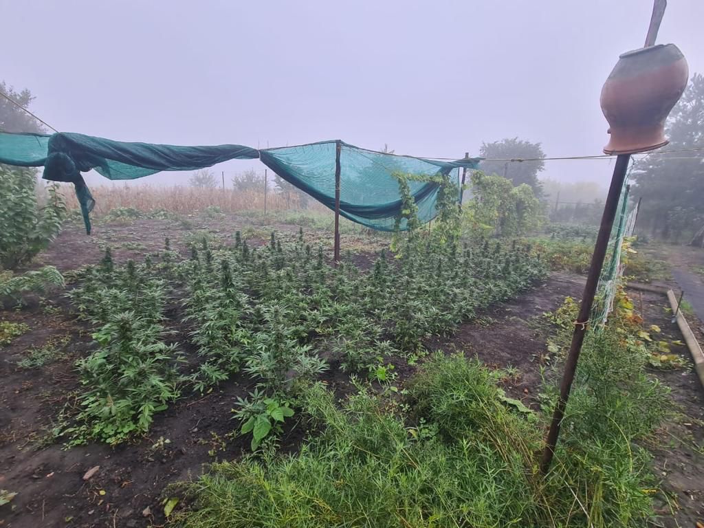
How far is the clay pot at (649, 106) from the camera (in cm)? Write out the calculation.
Edge pixels: (643, 47), (643, 152)
Physical size ≈ 34.6 cm
Size in pixels = 152 − 47 = 105 px
Focal length ≈ 310 px
Distance = focal length × physical size / size in pixels = 310 × 34.6 / 105 = 102.2 cm
